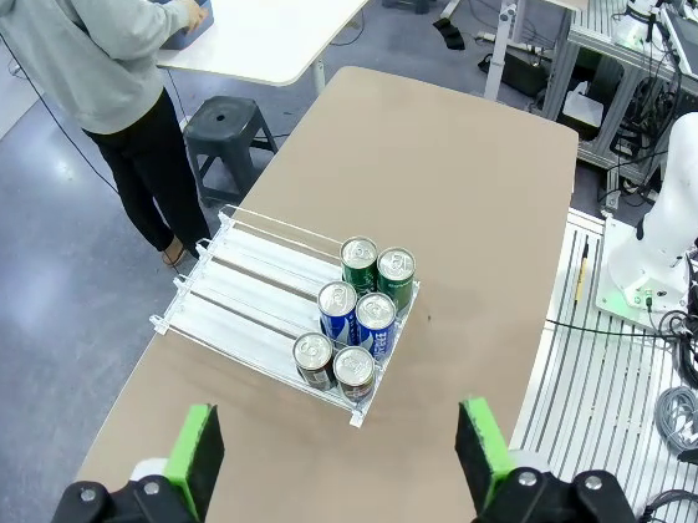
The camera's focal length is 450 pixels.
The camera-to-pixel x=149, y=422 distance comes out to 63 cm.
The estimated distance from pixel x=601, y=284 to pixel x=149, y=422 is 91 cm.
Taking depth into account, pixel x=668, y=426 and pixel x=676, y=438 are 3 cm apart.
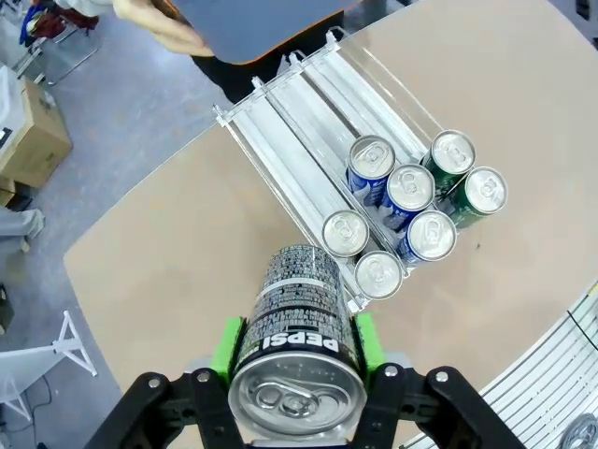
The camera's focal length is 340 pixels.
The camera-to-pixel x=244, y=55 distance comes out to 24 cm.
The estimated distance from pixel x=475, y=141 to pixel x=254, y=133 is 35 cm.
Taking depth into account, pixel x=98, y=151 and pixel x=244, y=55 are 179 cm apart.
